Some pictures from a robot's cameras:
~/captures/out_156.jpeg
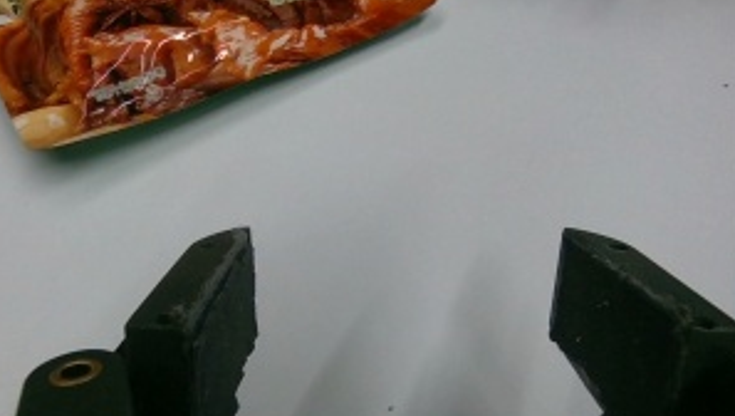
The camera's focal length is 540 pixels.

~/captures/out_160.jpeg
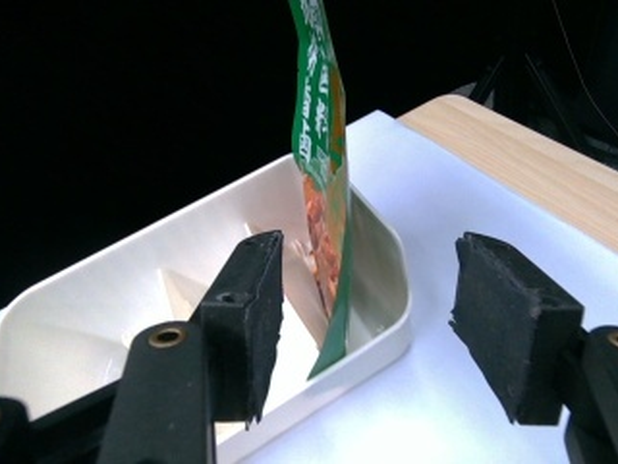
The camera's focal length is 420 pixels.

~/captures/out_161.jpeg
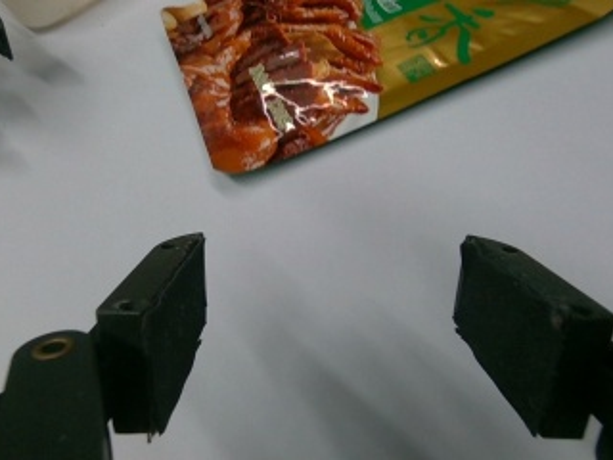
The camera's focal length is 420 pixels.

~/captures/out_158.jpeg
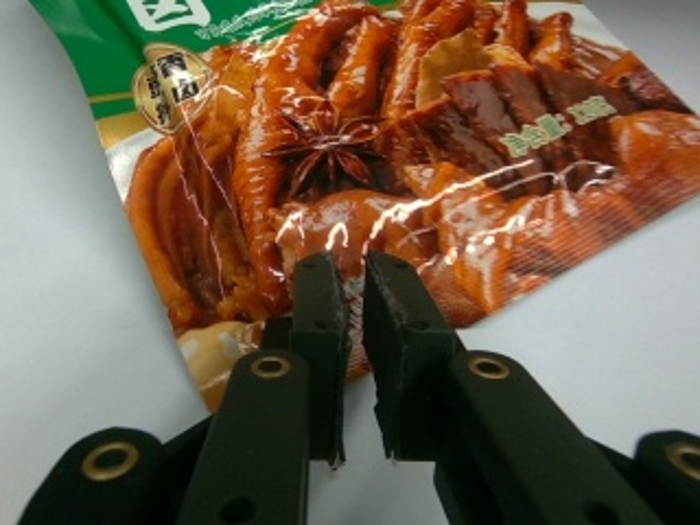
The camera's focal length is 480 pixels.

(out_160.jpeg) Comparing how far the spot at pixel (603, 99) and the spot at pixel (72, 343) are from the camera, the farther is the spot at pixel (603, 99).
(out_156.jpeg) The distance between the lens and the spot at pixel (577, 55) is 22 cm.
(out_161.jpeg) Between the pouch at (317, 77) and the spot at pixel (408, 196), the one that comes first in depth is the spot at pixel (408, 196).
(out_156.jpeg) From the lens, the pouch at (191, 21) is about 20 cm away.
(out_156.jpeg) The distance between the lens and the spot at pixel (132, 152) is 18 cm.
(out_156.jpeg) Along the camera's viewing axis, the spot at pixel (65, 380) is 6 cm out.
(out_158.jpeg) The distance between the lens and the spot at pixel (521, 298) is 13 cm.
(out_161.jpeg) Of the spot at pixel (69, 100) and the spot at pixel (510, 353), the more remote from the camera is the spot at pixel (69, 100).
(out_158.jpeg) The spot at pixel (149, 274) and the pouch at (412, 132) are 8 cm apart.
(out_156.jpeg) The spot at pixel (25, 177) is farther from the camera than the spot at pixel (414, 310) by 2 cm.
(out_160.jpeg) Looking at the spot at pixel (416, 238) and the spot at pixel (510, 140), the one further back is the spot at pixel (510, 140).
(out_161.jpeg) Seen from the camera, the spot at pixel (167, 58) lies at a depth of 25 cm.
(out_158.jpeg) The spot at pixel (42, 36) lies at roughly 17 cm from the camera.
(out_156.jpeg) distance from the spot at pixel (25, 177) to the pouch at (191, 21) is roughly 8 cm
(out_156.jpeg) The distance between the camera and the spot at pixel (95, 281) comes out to 15 cm.
